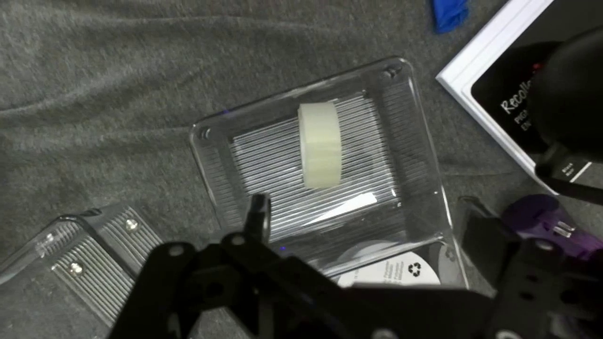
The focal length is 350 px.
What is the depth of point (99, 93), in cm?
23.4
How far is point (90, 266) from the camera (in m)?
0.255
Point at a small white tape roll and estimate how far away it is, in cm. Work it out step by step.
Location: (317, 114)
Opposite edges: (317, 103), (323, 187)
Apparent span = √((323 − 317)² + (187 − 103)²) = 84 px
Physical span ≈ 5.3 cm
Distance from the camera = focal length × physical span / apparent span = 350 × 5.3 / 84 = 22.1 cm
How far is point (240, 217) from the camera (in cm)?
25.2
